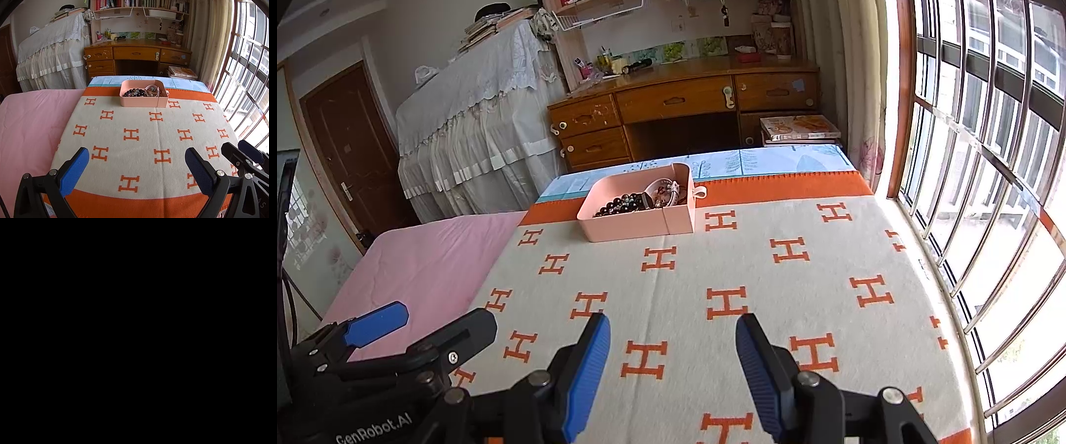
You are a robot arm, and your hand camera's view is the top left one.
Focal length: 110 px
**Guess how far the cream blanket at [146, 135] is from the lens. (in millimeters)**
I'd estimate 337 millimeters.

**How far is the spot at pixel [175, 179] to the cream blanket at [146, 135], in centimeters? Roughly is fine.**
Around 16 centimeters, point to point.

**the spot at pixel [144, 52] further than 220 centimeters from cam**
no

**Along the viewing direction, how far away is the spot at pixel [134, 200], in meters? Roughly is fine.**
About 0.20 meters from the camera.

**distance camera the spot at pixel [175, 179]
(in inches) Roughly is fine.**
9 inches, roughly.

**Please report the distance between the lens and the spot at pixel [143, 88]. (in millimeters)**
It's 518 millimeters away.

